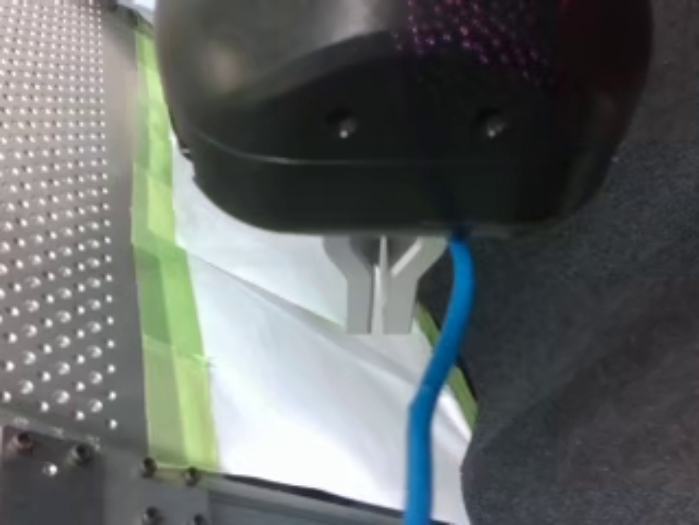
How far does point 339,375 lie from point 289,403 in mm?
105

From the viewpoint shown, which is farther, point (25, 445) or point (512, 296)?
point (512, 296)

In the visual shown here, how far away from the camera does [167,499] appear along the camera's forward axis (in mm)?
361

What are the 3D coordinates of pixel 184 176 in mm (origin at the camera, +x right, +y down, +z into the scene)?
(-160, -84, 643)

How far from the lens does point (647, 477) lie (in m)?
0.524

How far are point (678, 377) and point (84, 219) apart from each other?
0.480 m

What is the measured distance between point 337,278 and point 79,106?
0.325 metres

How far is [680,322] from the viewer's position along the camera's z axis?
0.574m

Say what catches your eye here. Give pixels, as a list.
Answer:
- blue cable (437, 372)

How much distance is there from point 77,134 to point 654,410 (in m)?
0.525

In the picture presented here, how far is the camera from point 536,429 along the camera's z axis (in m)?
0.620

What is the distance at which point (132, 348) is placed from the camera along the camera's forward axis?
0.422 meters

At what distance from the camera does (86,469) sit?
13.09 inches

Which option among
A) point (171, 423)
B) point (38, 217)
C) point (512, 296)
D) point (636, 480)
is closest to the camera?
point (171, 423)

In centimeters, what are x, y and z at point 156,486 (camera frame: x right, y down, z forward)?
(-10.7, 12.4, 36.2)

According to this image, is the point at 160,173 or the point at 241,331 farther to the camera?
the point at 160,173

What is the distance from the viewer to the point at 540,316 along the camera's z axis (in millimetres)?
765

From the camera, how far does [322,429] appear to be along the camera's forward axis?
0.521m
